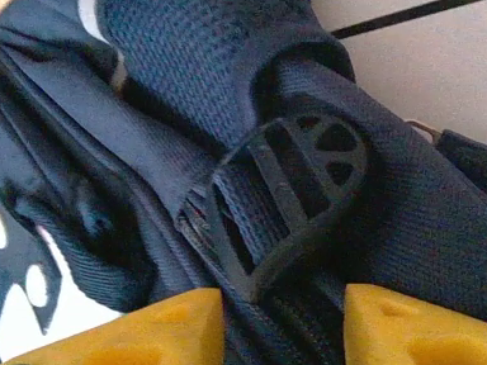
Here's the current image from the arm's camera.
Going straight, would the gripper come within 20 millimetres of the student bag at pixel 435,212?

No

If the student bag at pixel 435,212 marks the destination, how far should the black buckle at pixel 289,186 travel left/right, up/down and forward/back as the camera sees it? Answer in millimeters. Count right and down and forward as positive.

[27, 4, -2]

